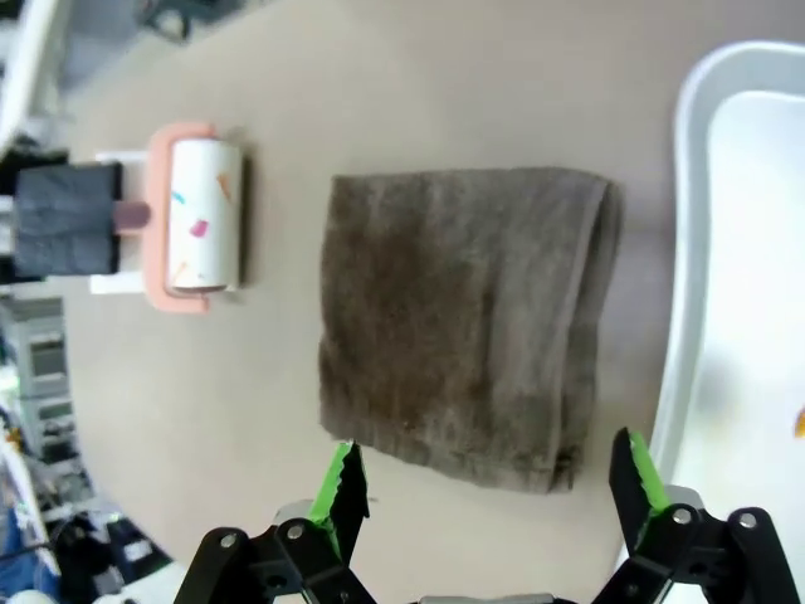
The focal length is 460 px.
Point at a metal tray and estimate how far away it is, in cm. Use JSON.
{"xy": [686, 252], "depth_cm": 15.5}
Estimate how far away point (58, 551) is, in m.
1.549
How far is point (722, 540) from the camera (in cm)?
7.3
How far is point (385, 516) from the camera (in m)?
0.275
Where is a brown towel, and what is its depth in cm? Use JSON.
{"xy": [466, 315], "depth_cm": 22.1}
